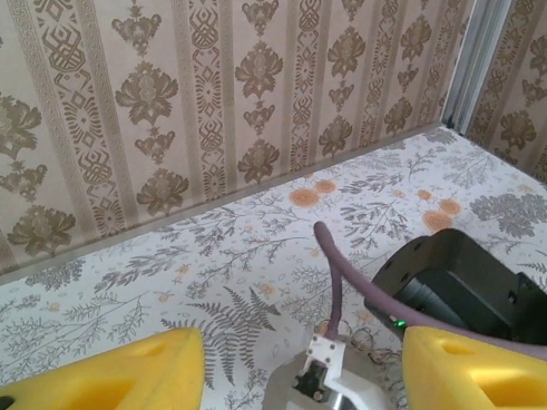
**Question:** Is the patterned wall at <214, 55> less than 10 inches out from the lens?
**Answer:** no

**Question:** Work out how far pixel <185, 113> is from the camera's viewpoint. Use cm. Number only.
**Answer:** 52

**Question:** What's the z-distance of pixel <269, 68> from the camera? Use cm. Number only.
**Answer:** 54

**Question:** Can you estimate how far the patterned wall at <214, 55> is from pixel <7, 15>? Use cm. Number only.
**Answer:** 20

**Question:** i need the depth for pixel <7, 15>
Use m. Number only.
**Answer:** 0.37

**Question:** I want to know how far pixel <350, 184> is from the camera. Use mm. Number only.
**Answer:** 626

